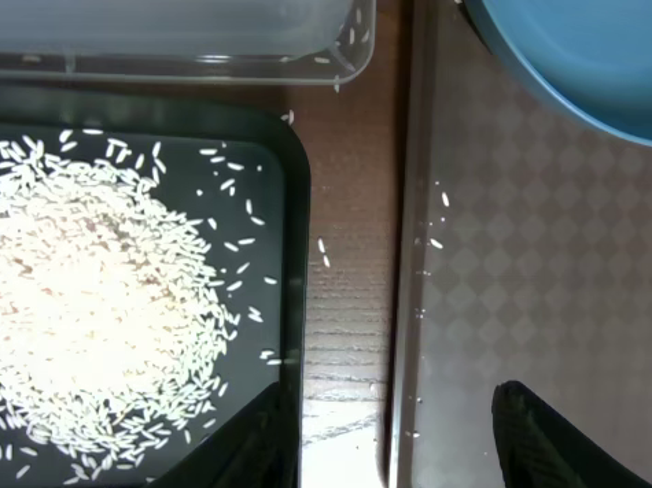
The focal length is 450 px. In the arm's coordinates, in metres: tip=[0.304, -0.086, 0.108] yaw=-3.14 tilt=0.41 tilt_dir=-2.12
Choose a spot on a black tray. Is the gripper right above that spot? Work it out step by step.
Black tray: at (2, 110)
Going straight down, the gripper lands at: (333, 291)
Error right in the picture ≈ -0.128 m
Error up in the picture ≈ 0.077 m
Picture right, in the arm's axes = (cos(yaw), sin(yaw)) = (cos(-3.14), sin(-3.14)) = (-1.000, -0.002)
Picture up, in the arm's axes = (-sin(yaw), cos(yaw)) = (0.002, -1.000)
Move = error right * picture right + error up * picture up = -0.128 * (-1.000, -0.002) + 0.077 * (0.002, -1.000) = (0.128, -0.077) m
Target = tip + move = (0.304, -0.086) + (0.128, -0.077) = (0.432, -0.163) m
Distance to move = sqrt(0.128^2 + (-0.077)^2) = 0.149 m
Lined up (within 0.02 m)? 0.149 >= 0.02, so no
